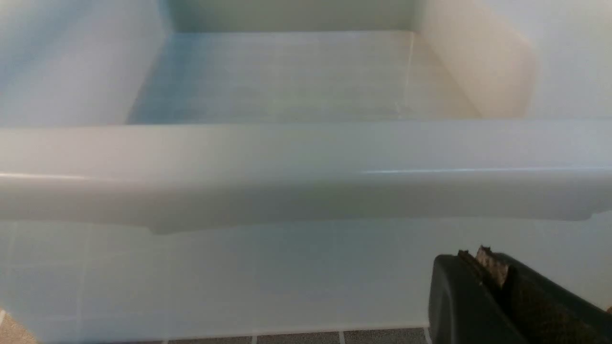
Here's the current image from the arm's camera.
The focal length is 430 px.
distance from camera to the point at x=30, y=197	4.8 inches
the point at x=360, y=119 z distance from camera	16.3 inches
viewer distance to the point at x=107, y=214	5.1 inches
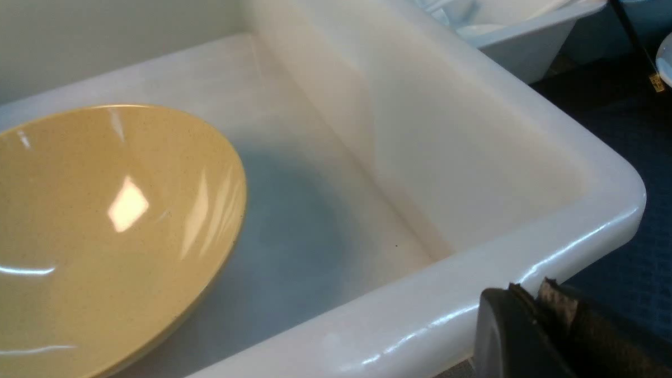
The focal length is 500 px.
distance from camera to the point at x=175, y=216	14.4 inches
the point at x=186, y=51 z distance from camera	22.6 inches
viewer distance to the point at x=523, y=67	18.0 inches
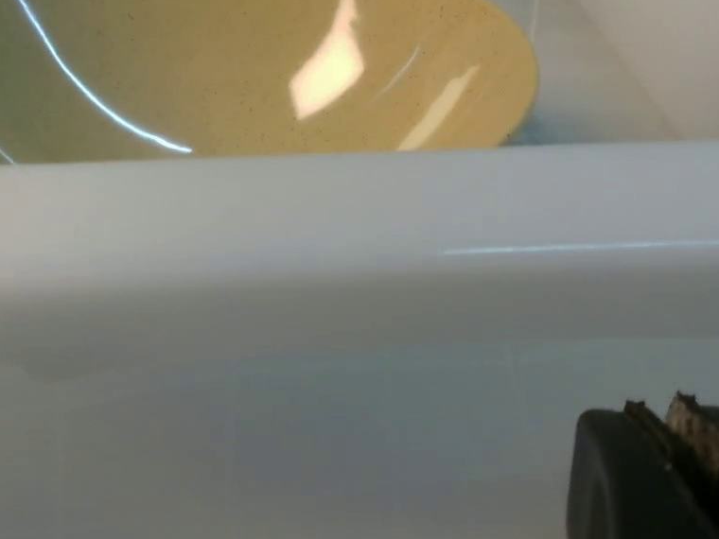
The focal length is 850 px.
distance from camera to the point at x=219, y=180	5.0 inches
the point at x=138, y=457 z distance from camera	6.3 inches
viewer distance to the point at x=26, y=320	4.7 inches
